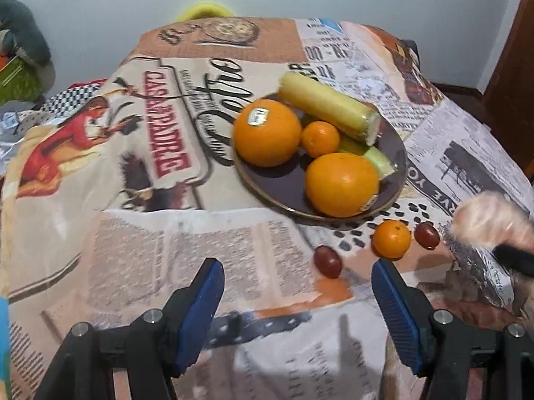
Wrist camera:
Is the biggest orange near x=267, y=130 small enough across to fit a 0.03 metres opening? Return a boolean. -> false
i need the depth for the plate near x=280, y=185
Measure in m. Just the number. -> 0.252
